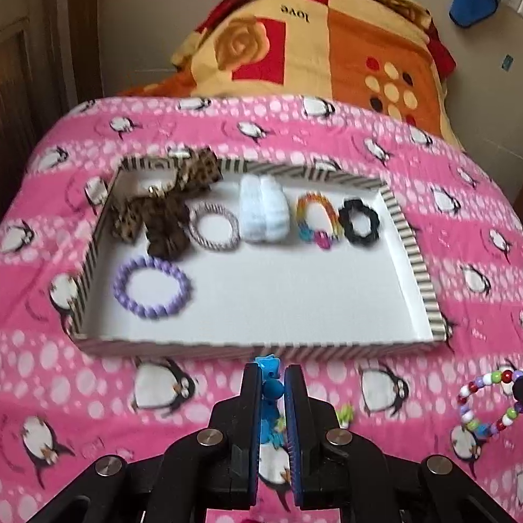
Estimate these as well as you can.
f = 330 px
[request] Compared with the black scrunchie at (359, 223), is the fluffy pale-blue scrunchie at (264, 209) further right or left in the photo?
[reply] left
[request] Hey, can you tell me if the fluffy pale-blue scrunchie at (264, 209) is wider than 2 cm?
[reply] Yes.
